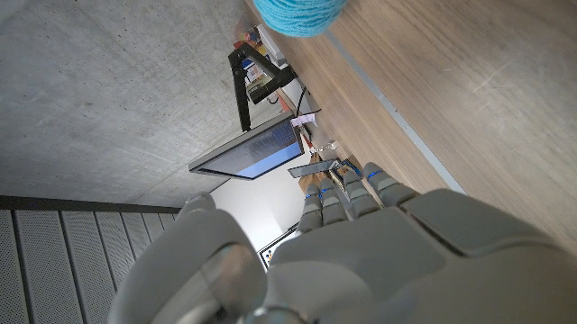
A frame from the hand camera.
camera-to-spot at pixel 153,221 distance: 6.3 ft.
depth excess of the spot at pixel 92,254 over the spot at pixel 475,180: 3.6 ft.
the spot at pixel 291,225 depth estimate: 7.3 ft.
spatial distance the spot at pixel 153,221 to the spot at pixel 475,180: 7.6 ft.
